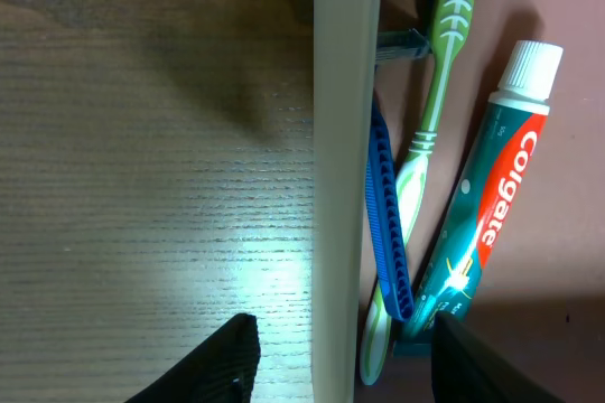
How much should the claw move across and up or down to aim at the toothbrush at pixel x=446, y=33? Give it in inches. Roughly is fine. right by 2; up by 3
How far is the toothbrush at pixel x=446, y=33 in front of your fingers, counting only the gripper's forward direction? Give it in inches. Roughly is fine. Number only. 3
